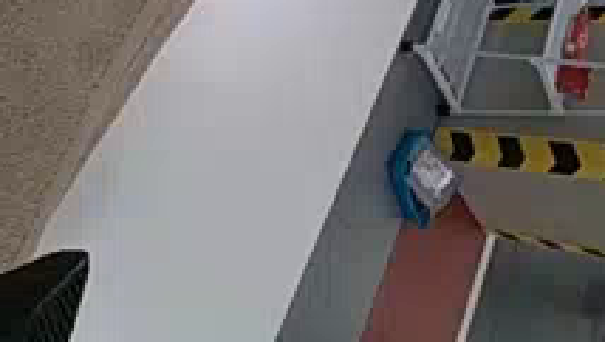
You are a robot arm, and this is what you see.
The surface at column 473, row 60 has a depth from the camera of 2.4 metres.
The nearer to the camera, of the surface at column 128, row 340 and the surface at column 332, row 24, is the surface at column 128, row 340.
Along the camera's viewing axis, the surface at column 459, row 187 is 2.6 metres out.
When the surface at column 131, row 202 and the surface at column 383, row 122 are compared by camera distance, the farther is the surface at column 383, row 122.
In camera coordinates, the surface at column 527, row 24 has a depth of 2.4 metres.
